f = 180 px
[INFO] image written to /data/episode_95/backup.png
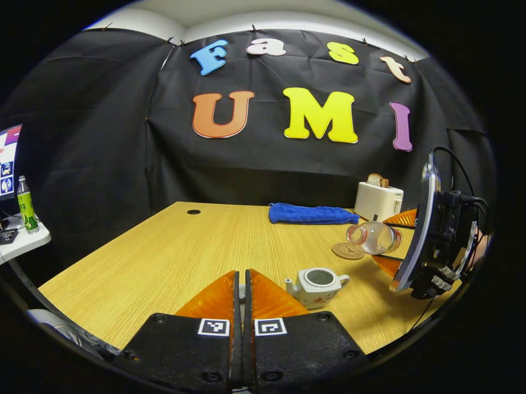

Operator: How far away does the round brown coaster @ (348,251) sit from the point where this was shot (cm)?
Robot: Around 37.9 centimeters.
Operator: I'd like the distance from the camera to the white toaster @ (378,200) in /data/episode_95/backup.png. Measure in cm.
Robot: Around 54.2 centimeters.
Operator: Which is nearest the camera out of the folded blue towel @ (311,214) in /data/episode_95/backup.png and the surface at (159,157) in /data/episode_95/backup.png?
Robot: The folded blue towel @ (311,214) in /data/episode_95/backup.png.
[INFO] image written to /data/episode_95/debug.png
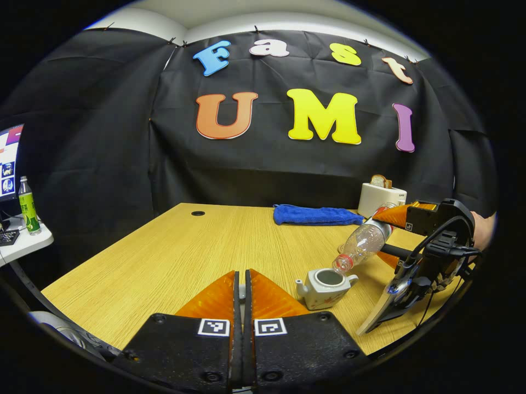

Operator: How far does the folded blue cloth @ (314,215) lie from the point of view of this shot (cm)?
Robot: Around 60.6 centimeters.
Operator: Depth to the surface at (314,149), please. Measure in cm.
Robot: Around 70.3 centimeters.
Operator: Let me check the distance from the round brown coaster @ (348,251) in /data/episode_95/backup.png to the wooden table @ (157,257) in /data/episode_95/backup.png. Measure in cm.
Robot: Around 44.0 centimeters.
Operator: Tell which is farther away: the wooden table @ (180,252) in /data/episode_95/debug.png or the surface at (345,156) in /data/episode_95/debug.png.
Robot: The surface at (345,156) in /data/episode_95/debug.png.
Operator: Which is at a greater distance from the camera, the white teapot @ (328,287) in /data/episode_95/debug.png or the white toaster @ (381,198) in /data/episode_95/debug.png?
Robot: The white toaster.
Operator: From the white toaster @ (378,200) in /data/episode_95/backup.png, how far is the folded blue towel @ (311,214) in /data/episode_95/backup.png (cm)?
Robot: Around 26.5 centimeters.
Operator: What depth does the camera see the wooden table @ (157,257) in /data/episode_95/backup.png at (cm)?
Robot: Around 29.7 centimeters.
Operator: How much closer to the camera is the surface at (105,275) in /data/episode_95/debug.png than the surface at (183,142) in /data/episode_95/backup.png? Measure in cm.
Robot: 53.9 centimeters.
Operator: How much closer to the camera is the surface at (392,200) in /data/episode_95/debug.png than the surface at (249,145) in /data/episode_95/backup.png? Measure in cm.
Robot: 22.6 centimeters.
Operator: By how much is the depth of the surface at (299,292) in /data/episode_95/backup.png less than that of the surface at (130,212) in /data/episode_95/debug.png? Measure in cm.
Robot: 43.7 centimeters.
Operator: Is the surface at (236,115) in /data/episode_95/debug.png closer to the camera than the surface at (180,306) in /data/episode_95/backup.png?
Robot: No.
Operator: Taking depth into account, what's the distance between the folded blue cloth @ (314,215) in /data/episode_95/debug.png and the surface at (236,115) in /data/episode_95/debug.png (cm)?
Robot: Around 59.3 centimeters.
